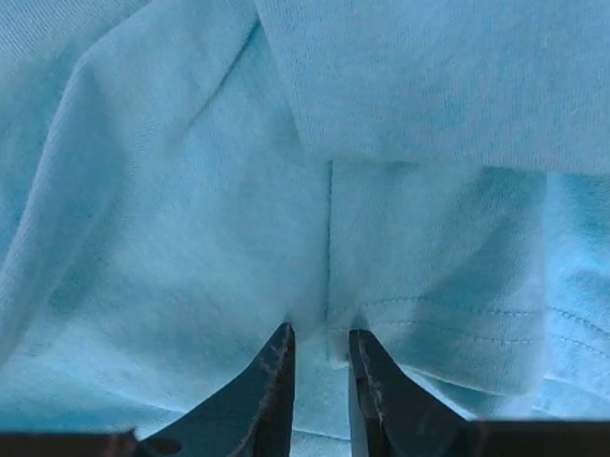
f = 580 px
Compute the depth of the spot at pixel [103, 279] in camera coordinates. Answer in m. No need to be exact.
0.13 m

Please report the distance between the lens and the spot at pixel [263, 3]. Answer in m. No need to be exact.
0.11 m

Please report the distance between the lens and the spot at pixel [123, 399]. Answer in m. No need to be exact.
0.15 m

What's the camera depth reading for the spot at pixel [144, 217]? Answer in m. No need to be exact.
0.13 m

